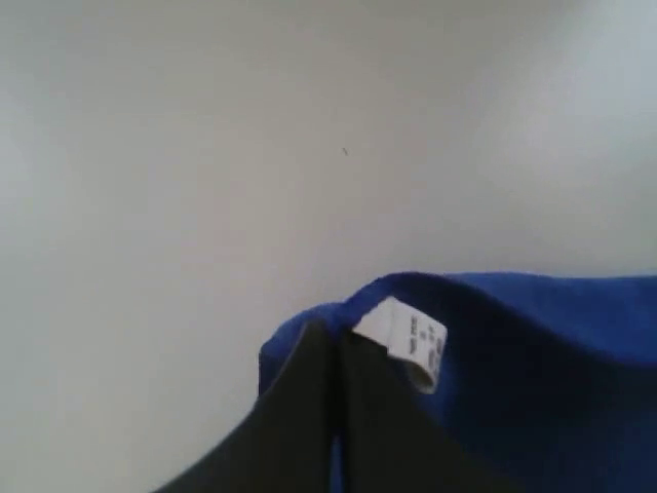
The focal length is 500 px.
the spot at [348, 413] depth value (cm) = 8.1
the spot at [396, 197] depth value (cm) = 31.7
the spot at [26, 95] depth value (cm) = 31.8
